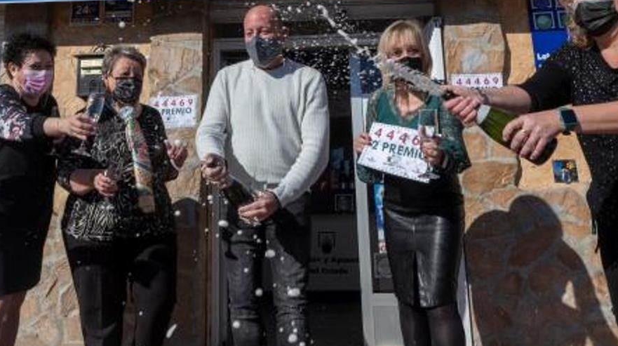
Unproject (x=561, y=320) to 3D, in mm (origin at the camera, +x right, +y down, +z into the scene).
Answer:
(1611, 940, 3889)

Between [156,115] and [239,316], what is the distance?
117cm

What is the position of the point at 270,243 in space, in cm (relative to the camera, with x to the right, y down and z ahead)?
(-19, 34, 285)

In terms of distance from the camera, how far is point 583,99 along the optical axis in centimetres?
203

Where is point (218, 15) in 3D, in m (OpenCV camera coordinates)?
(-0.69, -1.21, 4.41)

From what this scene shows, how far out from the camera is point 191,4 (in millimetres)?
4229

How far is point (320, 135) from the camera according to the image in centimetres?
289

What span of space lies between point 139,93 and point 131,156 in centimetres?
39

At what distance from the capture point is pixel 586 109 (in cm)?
158

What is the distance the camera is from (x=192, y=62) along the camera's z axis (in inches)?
165

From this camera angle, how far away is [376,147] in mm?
2897

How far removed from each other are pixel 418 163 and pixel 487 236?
1.45 metres

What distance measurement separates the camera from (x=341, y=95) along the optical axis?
4.91 meters

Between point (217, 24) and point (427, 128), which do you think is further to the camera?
point (217, 24)

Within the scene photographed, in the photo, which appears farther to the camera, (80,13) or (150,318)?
(80,13)

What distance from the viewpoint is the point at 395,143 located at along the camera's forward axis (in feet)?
9.37

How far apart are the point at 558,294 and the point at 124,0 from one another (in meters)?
3.66

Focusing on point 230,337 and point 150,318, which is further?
point 230,337

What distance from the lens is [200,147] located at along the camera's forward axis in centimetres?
282

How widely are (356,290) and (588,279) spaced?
297cm

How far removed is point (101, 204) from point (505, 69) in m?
2.88
